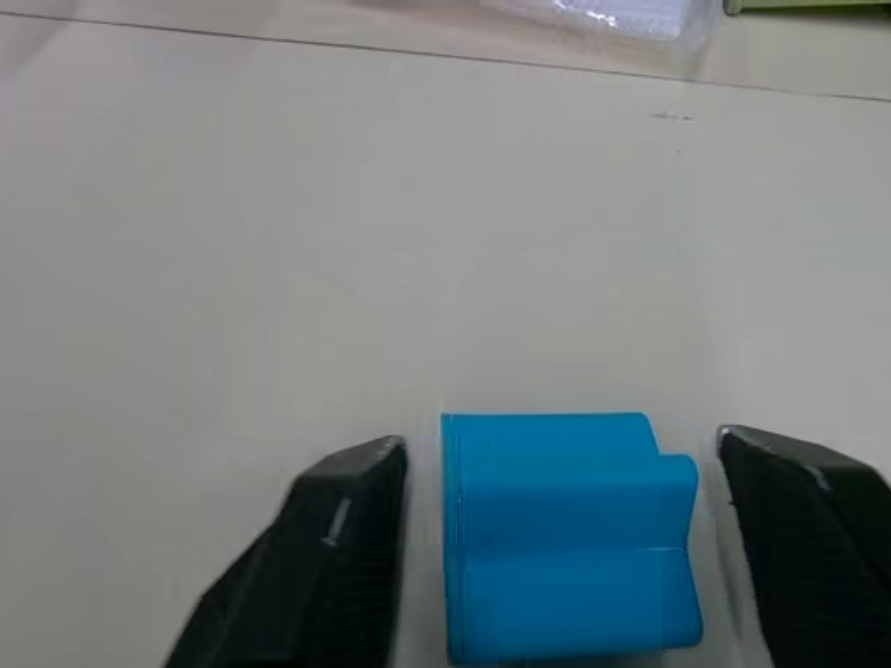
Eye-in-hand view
Question: open gripper how much for the blue block at (x=567, y=536)? (in metres) Leave out the unit.
Answer: 0.031

Question: Find the distance between the blue block at (x=567, y=536) and the camera. (in metres) Leave out the unit.
Answer: 0.083

